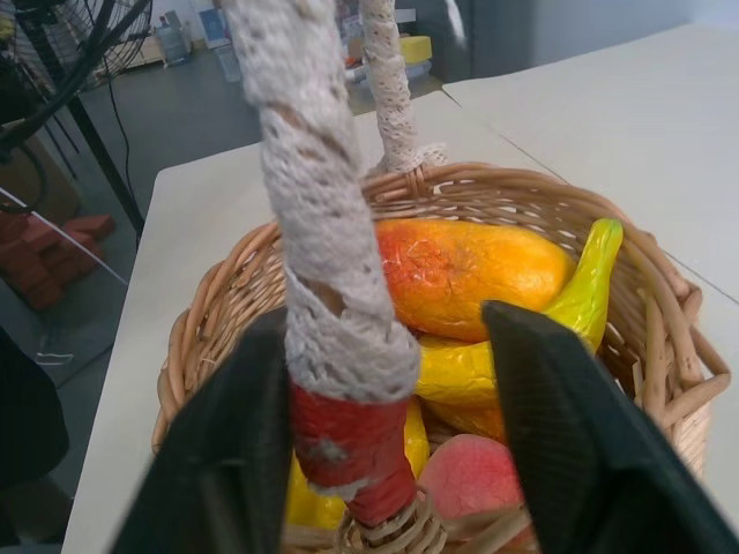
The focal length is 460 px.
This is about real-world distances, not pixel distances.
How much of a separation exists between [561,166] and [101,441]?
1.331 ft

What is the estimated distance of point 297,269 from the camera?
6.6 centimetres

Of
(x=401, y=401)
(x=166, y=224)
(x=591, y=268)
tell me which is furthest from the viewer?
(x=166, y=224)

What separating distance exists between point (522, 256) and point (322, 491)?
0.13 metres

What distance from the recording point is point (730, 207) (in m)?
0.31

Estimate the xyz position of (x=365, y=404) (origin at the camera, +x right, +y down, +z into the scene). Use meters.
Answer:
(0.000, 0.020, 0.071)

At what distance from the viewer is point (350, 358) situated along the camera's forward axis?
6.7cm

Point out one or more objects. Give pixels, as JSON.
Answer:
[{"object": "lace-wrapped handle", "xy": [336, 277]}]

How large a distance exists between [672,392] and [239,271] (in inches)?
6.70

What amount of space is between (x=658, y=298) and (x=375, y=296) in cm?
12.7

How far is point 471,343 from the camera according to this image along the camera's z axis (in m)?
0.19

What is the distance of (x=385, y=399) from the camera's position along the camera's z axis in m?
0.07

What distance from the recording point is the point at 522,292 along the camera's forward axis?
177 millimetres

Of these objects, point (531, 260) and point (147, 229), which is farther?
point (147, 229)

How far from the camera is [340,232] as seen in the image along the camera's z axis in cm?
6.3

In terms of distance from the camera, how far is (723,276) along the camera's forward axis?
0.885 feet

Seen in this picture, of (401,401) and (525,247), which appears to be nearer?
(401,401)

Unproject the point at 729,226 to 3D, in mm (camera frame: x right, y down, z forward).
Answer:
(244, -33, 301)
